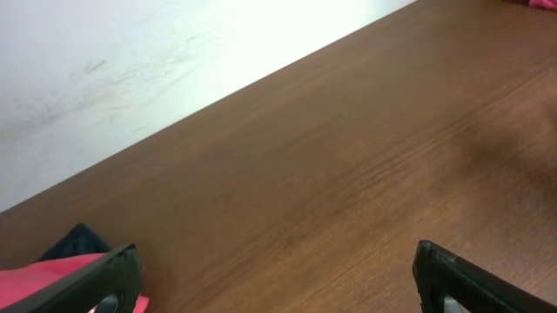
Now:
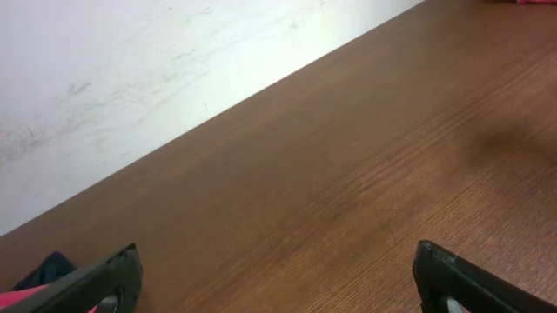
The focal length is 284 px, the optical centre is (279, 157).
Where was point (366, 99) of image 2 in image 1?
[373, 97]
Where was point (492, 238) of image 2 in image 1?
[469, 243]
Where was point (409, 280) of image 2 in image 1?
[398, 273]
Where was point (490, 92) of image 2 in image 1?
[488, 103]
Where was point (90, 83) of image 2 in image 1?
[105, 62]
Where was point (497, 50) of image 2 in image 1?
[501, 58]
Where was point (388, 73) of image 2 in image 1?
[395, 70]
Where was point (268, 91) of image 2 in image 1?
[277, 76]
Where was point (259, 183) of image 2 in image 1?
[269, 172]
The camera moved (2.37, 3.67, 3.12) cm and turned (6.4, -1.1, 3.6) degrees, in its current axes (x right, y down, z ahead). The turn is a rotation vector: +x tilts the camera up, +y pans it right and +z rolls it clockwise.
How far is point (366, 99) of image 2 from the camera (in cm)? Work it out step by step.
Match in image 1: (373, 97)
Lens distortion: small
Corrected for the turn = (373, 97) rotated by (-6.4, 1.1, -3.6) degrees = (374, 123)
Shift in y = 123 − 99 = 24 px
Pixels from centre = 123 − 157 = -34 px
Depth = (focal length × move down − pixels from centre × move ahead) ÷ shift = (284 × 3.67 − (-34) × 3.12) ÷ 24 = (1042.28 − (-106.08)) ÷ 24 = 1148.36 ÷ 24 = 47.8 cm
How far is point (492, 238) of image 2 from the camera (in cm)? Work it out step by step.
Match in image 1: (469, 243)
Lens distortion: small
Corrected for the turn = (469, 243) rotated by (-6.4, 1.1, -3.6) degrees = (491, 267)
Shift in y = 267 − 238 = 29 px
Pixels from centre = 267 − 157 = 110 px
Depth = (focal length × move down − pixels from centre × move ahead) ÷ shift = (284 × 3.67 − 110 × 3.12) ÷ 29 = (1042.28 − 343.2) ÷ 29 = 699.08 ÷ 29 = 24.1 cm
